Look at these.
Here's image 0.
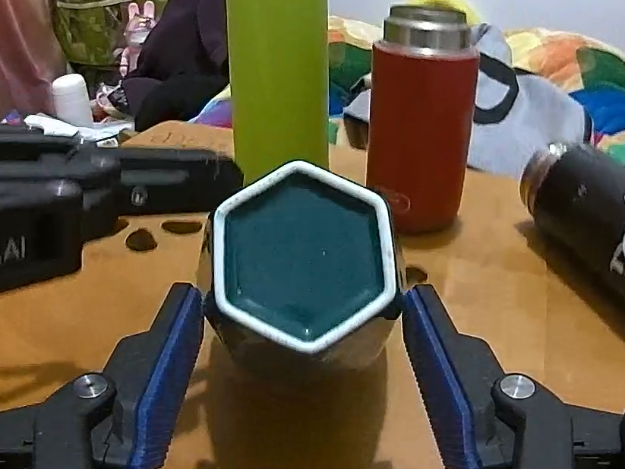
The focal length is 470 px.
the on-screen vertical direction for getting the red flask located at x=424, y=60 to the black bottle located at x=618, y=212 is down
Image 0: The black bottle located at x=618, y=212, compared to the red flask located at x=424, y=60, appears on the right side in the image.
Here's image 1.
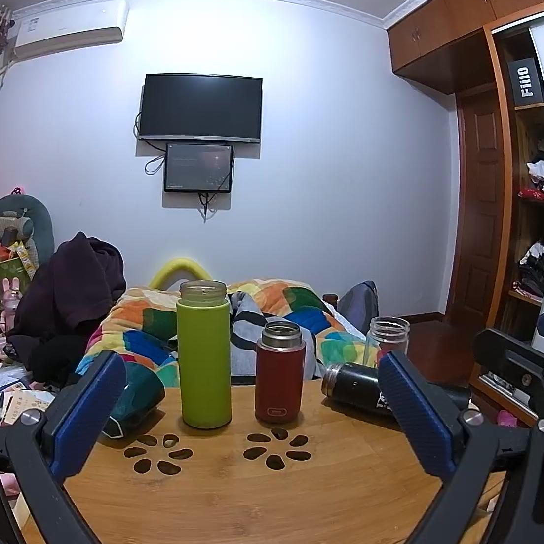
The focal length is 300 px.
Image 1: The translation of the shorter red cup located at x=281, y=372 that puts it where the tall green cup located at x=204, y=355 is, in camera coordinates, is 0.09m to the left, 0.03m up and 0.02m back.
